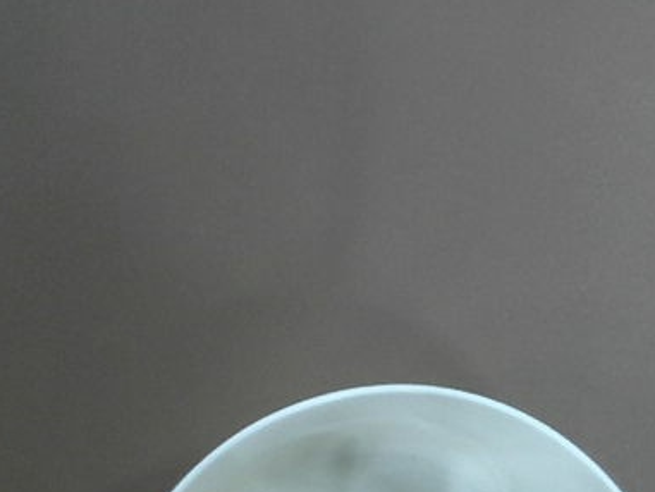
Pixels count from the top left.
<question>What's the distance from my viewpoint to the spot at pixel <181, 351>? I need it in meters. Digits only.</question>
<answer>0.208</answer>
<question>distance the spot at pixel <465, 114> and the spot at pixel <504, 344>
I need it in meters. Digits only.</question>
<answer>0.066</answer>
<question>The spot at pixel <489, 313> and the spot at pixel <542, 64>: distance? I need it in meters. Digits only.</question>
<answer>0.074</answer>
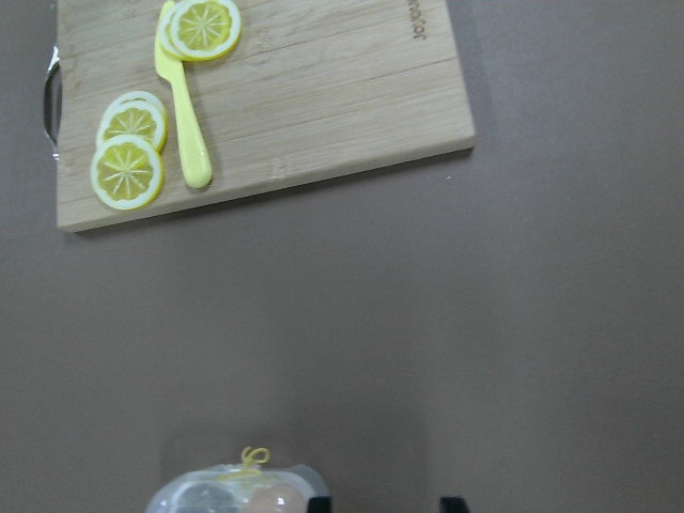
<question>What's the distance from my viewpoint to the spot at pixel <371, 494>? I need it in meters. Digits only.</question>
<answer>0.320</answer>
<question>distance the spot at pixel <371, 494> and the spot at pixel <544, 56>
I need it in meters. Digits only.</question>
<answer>0.325</answer>
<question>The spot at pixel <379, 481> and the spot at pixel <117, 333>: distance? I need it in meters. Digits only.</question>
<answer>0.229</answer>
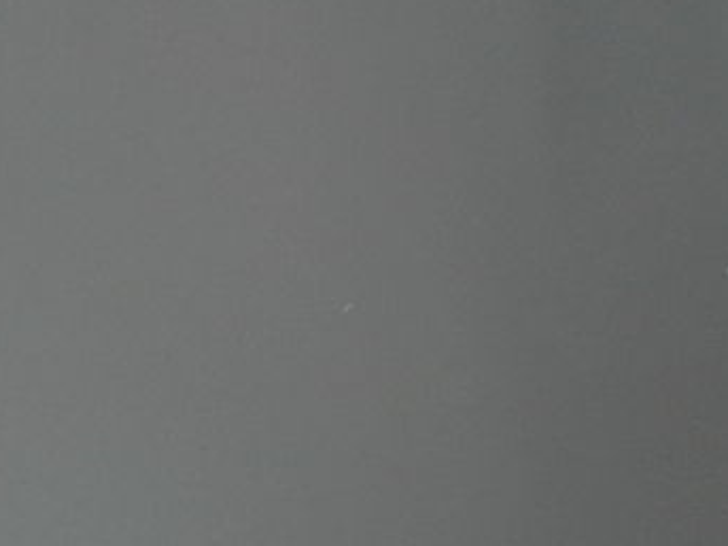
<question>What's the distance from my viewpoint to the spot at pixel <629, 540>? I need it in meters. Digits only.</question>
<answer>0.363</answer>
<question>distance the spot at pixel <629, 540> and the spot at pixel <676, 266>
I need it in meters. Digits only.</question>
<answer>0.099</answer>
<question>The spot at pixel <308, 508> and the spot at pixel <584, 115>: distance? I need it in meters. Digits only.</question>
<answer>0.174</answer>
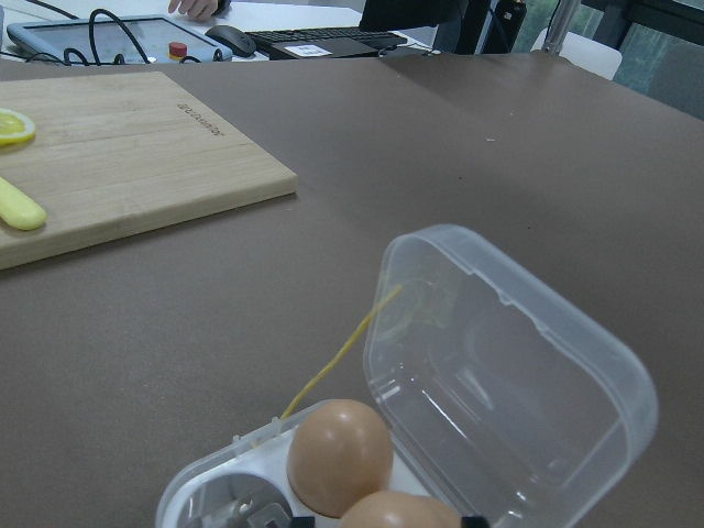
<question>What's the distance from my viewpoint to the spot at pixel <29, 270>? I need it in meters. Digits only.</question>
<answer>0.305</answer>
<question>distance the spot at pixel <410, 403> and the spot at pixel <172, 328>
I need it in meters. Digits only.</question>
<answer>0.143</answer>
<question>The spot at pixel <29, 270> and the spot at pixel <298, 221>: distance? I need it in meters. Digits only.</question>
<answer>0.188</answer>
